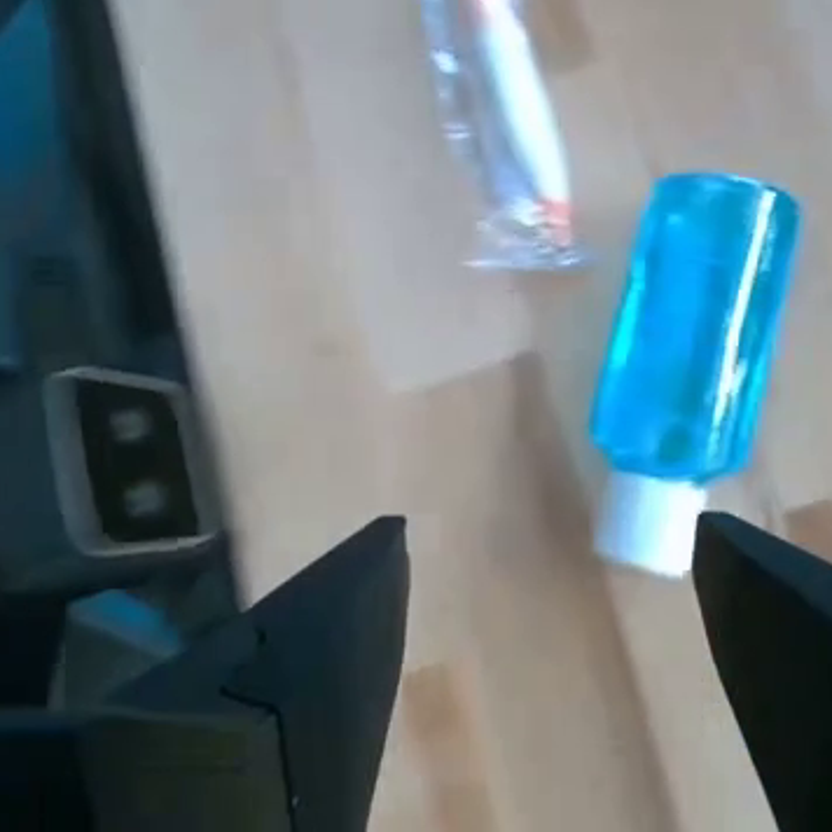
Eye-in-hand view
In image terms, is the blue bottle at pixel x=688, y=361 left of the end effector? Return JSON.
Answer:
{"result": false}
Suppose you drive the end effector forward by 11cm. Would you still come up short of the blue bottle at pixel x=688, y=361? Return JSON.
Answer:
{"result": false}
